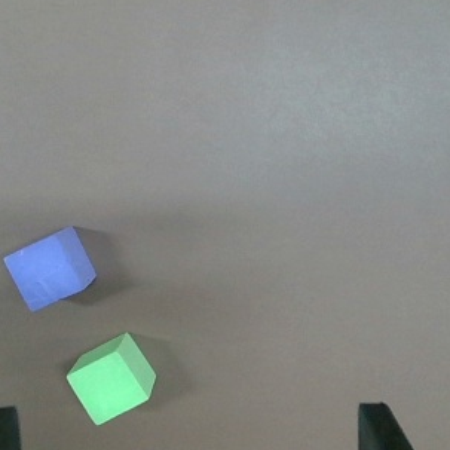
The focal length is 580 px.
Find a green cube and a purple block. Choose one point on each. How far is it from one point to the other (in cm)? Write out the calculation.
Green cube: at (112, 379), depth ≈ 56.1 cm
Purple block: at (52, 268), depth ≈ 55.2 cm
Gap across the image ≈ 12.3 cm
Depth gap = 56.1 - 55.2 = 0.9 cm
Total distance = √(gap across the image² + depth gap²) = √(12.3² + 0.9²) = 12.3 cm
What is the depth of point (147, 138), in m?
0.59
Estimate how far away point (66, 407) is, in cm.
63.0
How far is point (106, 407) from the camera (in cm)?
56.4
